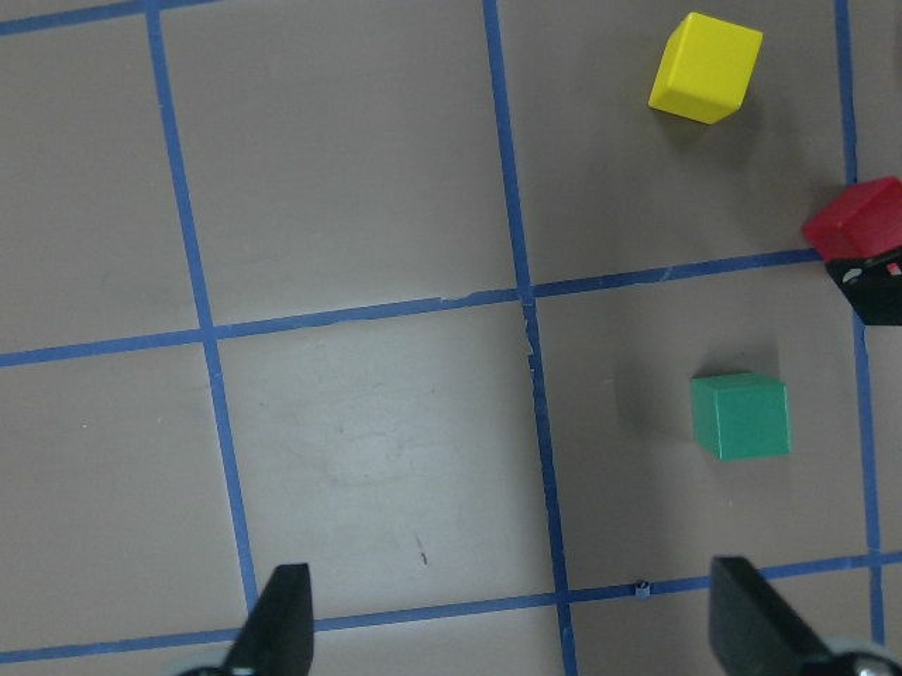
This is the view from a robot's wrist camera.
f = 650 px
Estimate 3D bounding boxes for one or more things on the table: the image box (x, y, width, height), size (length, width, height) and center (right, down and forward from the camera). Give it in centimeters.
1. yellow cube: [648, 13, 114, 111]; [5.4, 5.4, 5.5]; [16.5, -17.7, 43.7] cm
2. green cube: [691, 373, 100, 88]; [5.3, 5.2, 5.1]; [20.2, 5.2, 46.4] cm

